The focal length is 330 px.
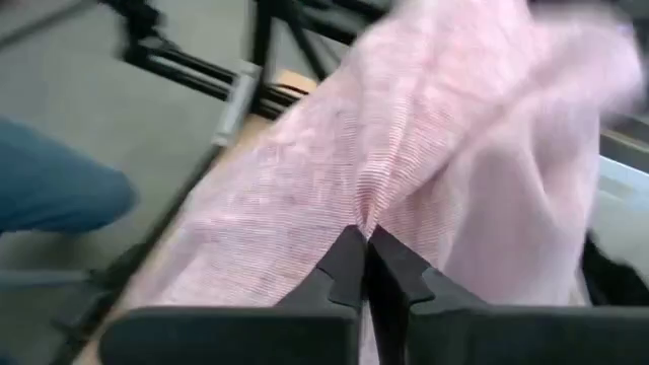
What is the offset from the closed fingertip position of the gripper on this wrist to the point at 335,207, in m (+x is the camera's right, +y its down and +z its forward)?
(-0.007, -0.009, 0.030)

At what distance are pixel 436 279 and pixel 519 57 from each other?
16.2 cm

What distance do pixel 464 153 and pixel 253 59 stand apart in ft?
1.680

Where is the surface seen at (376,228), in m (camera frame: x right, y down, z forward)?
(0.015, 0.014, 0.099)

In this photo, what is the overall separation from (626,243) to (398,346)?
0.690 meters

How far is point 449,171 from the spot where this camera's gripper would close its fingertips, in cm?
6.1

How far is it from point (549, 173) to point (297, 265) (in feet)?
0.422

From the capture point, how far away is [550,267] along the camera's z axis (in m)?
0.150

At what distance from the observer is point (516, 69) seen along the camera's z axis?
0.171 metres

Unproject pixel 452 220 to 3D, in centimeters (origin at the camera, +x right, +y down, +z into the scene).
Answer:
(5.4, 1.6, 14.2)

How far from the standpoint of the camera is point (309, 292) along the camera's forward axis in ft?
0.206

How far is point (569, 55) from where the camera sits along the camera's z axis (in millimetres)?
183

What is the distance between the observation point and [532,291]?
0.153m

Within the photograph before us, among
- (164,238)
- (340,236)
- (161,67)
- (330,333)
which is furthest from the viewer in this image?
(161,67)

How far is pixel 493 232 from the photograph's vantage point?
0.150 metres

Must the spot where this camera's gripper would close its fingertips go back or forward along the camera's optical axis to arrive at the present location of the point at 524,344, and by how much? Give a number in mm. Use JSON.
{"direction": "back", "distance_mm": 75}

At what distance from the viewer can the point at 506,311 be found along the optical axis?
35 mm

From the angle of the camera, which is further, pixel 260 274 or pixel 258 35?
pixel 258 35

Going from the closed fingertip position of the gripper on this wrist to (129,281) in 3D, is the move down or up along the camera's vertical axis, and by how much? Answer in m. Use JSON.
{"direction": "down", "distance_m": 0.104}

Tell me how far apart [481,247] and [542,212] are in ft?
0.101

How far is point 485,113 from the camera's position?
0.154m

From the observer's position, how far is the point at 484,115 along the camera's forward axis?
15.3 cm

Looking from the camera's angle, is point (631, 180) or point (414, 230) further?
point (631, 180)

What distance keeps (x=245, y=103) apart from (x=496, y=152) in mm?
538

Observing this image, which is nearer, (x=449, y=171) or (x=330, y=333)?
(x=330, y=333)

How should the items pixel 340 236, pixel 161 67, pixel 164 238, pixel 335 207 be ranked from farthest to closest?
pixel 161 67 → pixel 164 238 → pixel 335 207 → pixel 340 236

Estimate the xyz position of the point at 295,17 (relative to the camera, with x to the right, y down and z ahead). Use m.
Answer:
(-0.052, -0.268, 0.526)
